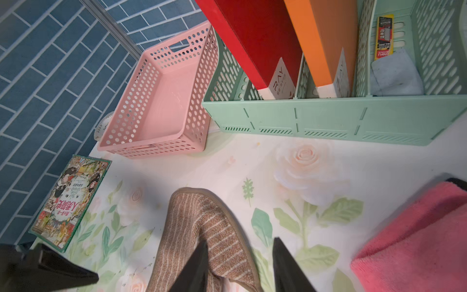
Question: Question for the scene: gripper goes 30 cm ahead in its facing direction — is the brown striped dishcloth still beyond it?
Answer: no

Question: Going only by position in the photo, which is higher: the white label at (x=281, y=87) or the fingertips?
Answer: the white label at (x=281, y=87)

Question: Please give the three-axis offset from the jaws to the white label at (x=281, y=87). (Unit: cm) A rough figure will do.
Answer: right 7 cm, up 6 cm, forward 21 cm

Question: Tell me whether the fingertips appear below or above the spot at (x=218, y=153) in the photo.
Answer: below

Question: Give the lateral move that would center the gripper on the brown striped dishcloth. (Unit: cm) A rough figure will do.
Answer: left 7 cm

